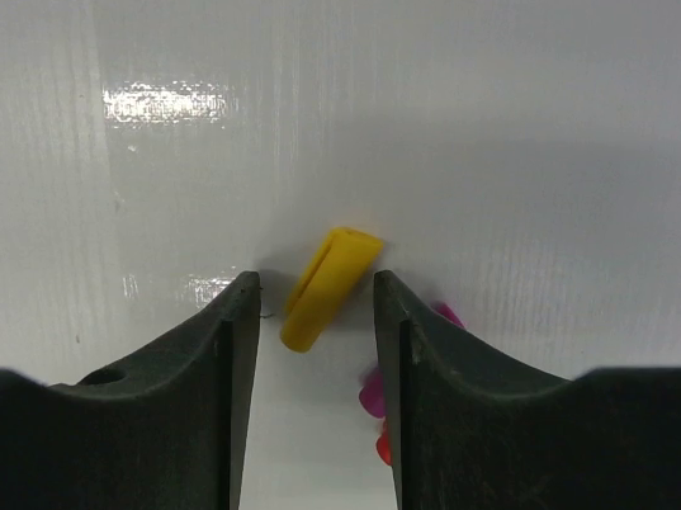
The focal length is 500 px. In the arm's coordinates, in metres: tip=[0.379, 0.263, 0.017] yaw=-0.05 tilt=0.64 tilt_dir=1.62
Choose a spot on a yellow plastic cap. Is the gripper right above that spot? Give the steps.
Yellow plastic cap: at (346, 253)
Going straight down, the gripper lands at: (316, 281)
Error right in the picture ≈ 0.010 m
Error up in the picture ≈ 0.009 m
Picture right, in the arm's axes = (cos(yaw), sin(yaw)) = (cos(-0.05), sin(-0.05)) = (0.999, -0.050)
Picture up, in the arm's axes = (-sin(yaw), cos(yaw)) = (0.050, 0.999)
Move = error right × picture right + error up × picture up = 0.010 × (0.999, -0.050) + 0.009 × (0.050, 0.999) = (0.010, 0.008) m
Target = tip + move = (0.379, 0.263) + (0.010, 0.008) = (0.389, 0.271) m
Length of the move = √(0.010² + 0.008²) = 0.013 m
Lined up (within 0.02 m)? 0.013 < 0.02, so yes
